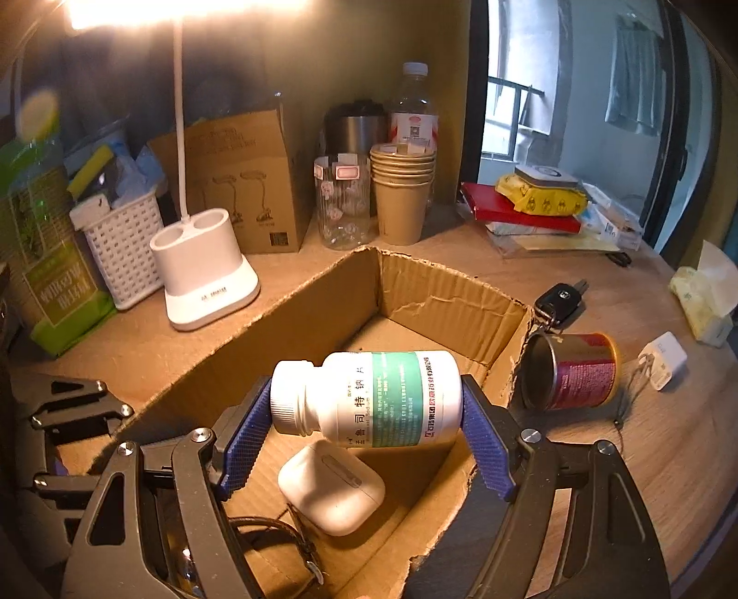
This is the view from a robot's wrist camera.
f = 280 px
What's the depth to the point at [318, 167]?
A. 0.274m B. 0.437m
A
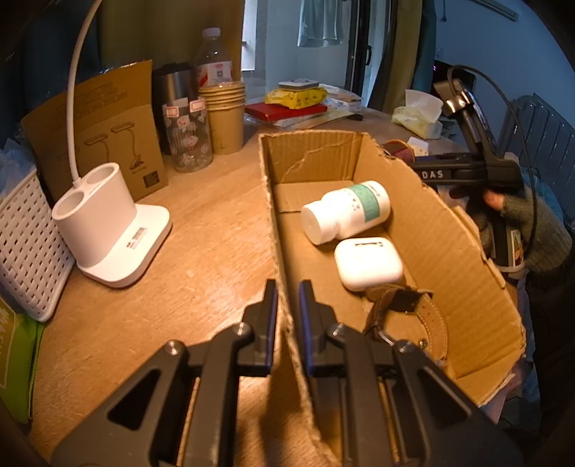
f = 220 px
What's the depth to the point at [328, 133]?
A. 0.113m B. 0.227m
B
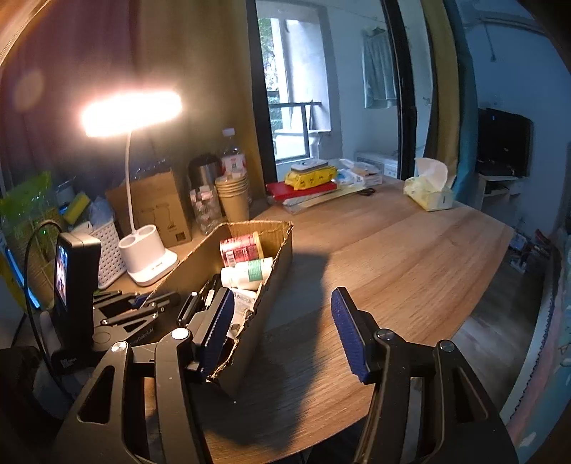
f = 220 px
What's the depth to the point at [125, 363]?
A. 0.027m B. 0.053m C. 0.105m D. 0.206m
B
